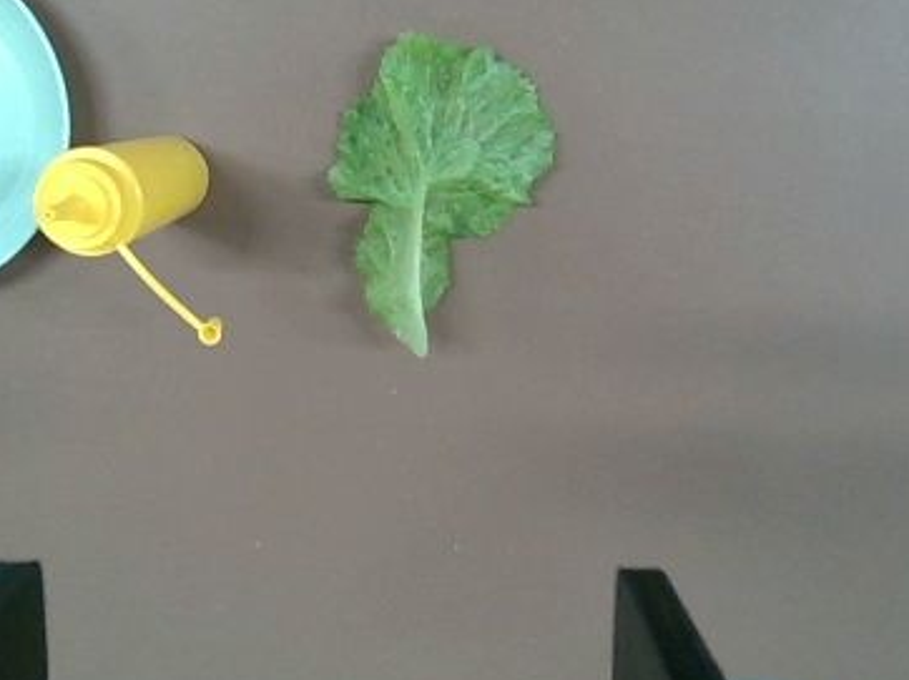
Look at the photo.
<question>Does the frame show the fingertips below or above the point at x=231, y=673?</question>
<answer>Above</answer>
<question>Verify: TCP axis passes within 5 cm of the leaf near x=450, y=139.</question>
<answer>Nope</answer>
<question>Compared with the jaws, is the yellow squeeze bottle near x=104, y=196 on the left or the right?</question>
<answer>left</answer>
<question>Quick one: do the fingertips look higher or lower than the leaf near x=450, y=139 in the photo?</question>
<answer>Lower</answer>
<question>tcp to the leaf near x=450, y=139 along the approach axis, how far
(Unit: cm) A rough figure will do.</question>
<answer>38</answer>
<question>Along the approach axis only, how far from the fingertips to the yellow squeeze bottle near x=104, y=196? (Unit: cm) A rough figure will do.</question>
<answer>25</answer>
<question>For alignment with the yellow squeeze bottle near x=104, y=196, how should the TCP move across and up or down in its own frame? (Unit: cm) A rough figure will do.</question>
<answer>left: 11; up: 5</answer>
